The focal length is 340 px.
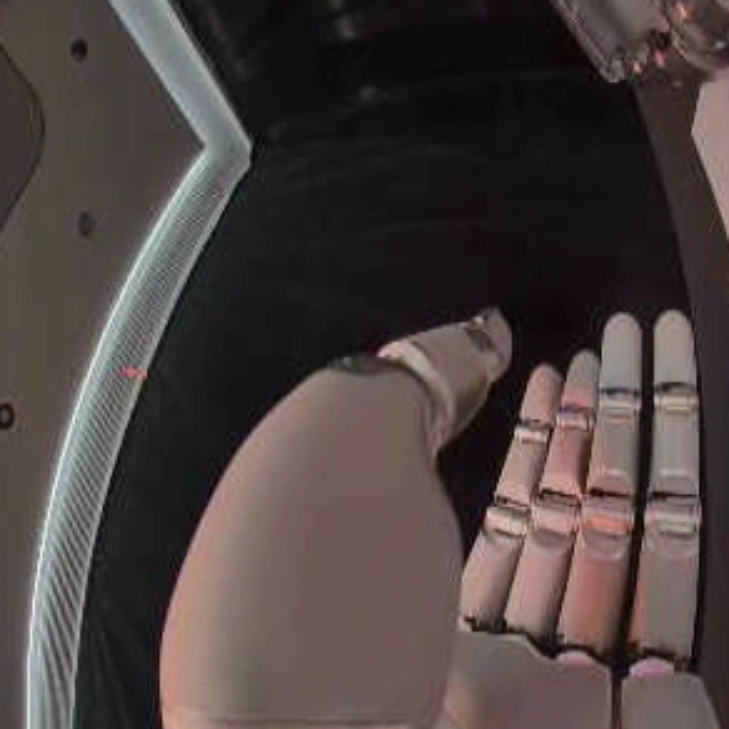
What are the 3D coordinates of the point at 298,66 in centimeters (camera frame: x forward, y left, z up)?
(127.1, 31.8, 101.3)

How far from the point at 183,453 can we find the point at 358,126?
1078 millimetres

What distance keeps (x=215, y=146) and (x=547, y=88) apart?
1.321 m

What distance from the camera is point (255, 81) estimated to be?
52.85 inches

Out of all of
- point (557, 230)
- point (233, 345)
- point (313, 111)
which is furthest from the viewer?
point (313, 111)

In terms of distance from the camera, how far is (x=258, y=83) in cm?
135.1

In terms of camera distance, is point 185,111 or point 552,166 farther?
point 185,111

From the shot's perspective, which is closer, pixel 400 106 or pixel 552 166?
pixel 552 166

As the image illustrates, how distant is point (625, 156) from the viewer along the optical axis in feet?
2.216

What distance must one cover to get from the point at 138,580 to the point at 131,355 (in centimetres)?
55.3

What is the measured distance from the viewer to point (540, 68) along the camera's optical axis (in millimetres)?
987

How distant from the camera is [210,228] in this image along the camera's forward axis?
4.243 ft

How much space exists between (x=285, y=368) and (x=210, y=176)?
973 millimetres

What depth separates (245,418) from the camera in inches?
30.61

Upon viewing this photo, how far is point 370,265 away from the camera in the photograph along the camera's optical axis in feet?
2.754

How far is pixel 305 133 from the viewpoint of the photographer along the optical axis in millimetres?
1380

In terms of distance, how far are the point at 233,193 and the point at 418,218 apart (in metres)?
0.941

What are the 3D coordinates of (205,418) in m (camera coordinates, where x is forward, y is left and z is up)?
(0.830, 0.409, -0.097)

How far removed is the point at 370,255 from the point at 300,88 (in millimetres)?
949

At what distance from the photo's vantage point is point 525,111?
90.4 centimetres

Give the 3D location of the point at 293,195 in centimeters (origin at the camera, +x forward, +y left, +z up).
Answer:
(116.1, 25.9, 47.5)

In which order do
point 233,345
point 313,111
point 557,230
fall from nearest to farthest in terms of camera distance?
point 557,230 → point 233,345 → point 313,111
